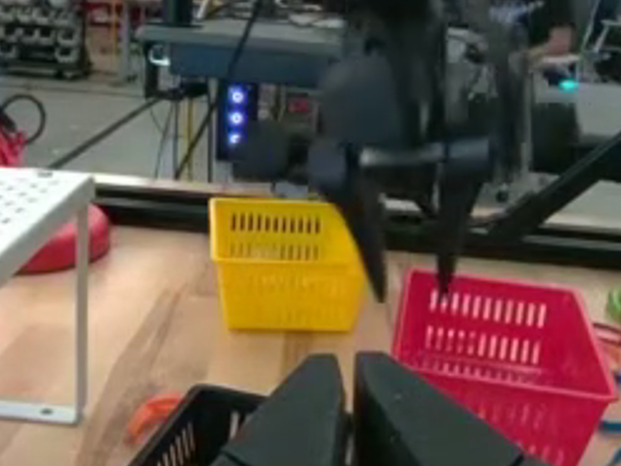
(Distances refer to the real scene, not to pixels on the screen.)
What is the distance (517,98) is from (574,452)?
6.91 inches

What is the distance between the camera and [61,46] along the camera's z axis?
3.985 metres

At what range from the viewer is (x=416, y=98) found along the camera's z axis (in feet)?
1.250

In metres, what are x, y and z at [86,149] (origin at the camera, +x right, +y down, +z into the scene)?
(-1.042, -0.387, 3.718)

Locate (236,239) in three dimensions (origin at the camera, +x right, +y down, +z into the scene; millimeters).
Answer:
(-62, 5, 668)

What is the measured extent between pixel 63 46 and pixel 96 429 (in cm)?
386.4

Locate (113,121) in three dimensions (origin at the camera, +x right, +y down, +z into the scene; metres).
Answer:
(-0.969, -0.545, 3.950)

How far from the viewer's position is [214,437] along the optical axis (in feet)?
1.236

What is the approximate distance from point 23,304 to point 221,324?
14.6cm

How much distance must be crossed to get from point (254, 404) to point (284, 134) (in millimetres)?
166

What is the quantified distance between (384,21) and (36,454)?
0.906 ft

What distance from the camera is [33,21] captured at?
393.1 cm

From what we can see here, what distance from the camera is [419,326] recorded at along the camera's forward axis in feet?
1.742

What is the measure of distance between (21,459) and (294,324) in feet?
0.729

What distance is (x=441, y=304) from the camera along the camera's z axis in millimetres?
531

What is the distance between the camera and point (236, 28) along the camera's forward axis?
3.953 ft

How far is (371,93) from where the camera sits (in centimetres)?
38.6

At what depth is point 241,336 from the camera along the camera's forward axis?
0.560 metres
